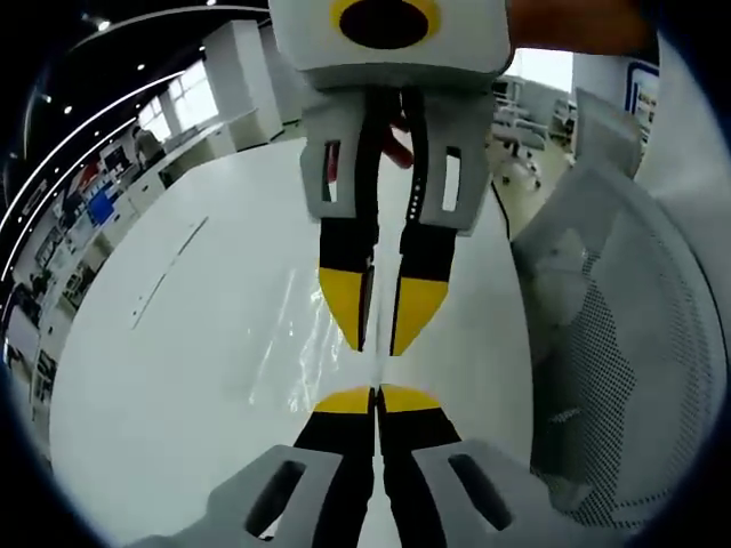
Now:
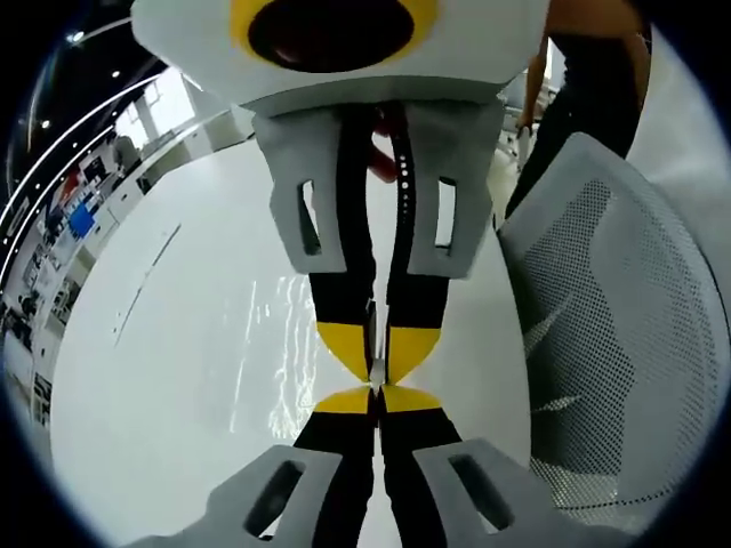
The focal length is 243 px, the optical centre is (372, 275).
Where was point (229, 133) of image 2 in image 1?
[252, 134]
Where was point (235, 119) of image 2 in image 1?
[259, 121]
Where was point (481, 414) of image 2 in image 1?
[487, 407]
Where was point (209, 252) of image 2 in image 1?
[237, 245]
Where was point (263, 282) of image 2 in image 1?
[290, 275]
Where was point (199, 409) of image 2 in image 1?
[217, 389]
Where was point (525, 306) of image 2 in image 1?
[533, 313]
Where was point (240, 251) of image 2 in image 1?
[268, 246]
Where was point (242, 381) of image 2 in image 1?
[264, 364]
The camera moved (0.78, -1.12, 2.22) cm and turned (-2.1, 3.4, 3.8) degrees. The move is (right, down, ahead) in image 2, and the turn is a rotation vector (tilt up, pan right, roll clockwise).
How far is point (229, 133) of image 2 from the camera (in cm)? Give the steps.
Match in image 1: (252, 134)
Lens distortion: too large to triangulate
Estimated depth ≈ 280.1 cm
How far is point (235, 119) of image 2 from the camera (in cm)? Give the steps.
Match in image 1: (259, 121)
Lens distortion: too large to triangulate
Estimated depth ≈ 279.3 cm
